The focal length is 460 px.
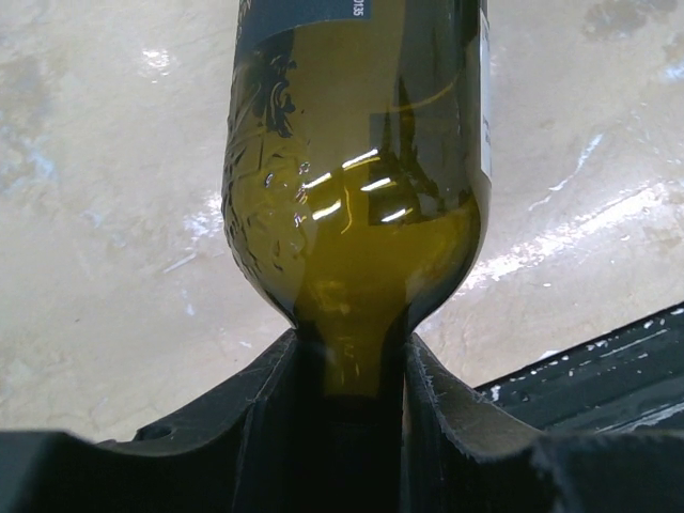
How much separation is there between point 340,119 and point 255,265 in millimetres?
43

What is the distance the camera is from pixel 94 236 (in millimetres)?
320

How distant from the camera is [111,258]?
12.64 inches

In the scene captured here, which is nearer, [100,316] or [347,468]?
[347,468]

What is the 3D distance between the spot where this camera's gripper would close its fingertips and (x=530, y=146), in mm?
201

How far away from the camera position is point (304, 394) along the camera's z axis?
0.12 meters

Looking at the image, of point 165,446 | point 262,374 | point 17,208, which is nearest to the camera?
point 165,446

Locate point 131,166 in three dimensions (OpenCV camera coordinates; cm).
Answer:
(-13.6, -5.9, 31.0)

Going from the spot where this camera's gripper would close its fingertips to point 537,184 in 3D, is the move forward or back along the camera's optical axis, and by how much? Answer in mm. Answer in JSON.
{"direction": "forward", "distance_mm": 137}

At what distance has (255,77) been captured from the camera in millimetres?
119

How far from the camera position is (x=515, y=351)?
0.996ft

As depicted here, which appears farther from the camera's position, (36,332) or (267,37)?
(36,332)

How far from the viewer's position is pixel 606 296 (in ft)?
0.96

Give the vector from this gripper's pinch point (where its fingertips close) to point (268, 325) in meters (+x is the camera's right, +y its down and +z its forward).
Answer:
(-0.053, 0.021, 0.170)

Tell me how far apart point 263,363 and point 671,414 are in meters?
0.31

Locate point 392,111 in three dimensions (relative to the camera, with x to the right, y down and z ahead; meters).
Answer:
(0.012, -0.035, 0.110)

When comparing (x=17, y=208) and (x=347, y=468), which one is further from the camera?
(x=17, y=208)

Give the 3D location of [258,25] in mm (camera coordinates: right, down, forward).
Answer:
(-22, -60, 122)

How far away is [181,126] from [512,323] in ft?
0.83

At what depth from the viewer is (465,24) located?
0.393 ft

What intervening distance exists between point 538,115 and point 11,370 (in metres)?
0.40

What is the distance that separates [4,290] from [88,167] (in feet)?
0.35

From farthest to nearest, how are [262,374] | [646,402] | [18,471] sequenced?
[646,402] > [262,374] > [18,471]

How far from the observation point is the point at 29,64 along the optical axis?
0.30m

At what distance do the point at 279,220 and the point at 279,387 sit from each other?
0.04 meters

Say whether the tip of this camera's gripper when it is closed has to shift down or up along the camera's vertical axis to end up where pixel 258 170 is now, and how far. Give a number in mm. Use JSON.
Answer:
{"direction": "up", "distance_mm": 47}

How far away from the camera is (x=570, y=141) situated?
0.917ft
